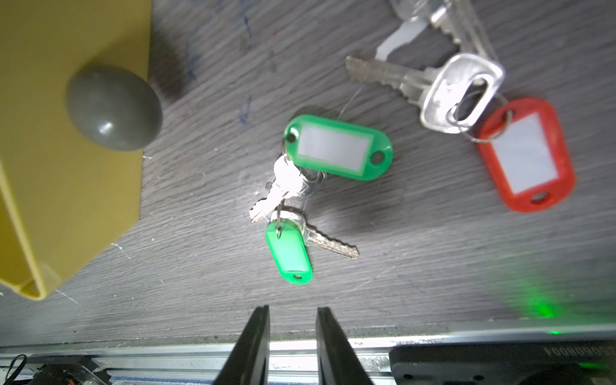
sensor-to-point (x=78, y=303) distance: 24.3 cm
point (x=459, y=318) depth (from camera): 12.9 cm
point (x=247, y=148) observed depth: 10.8 cm
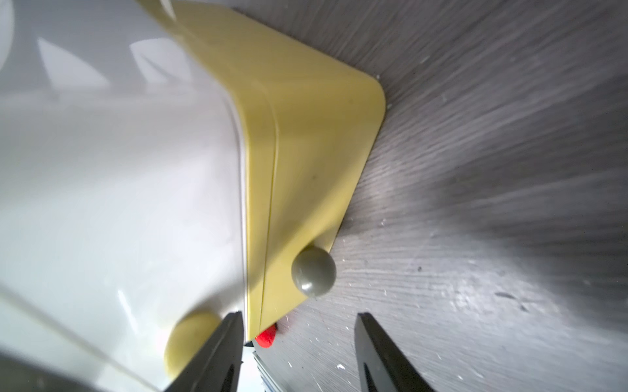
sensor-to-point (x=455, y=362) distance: 11.5 cm
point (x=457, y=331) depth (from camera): 10.9 cm
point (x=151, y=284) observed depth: 7.5 cm
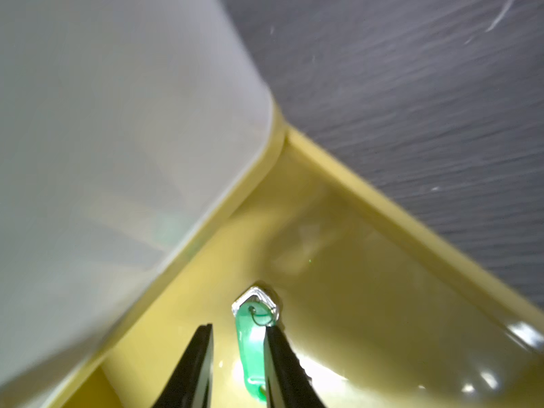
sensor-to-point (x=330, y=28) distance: 12.6 cm
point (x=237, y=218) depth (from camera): 13.4 cm
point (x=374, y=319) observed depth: 11.2 cm
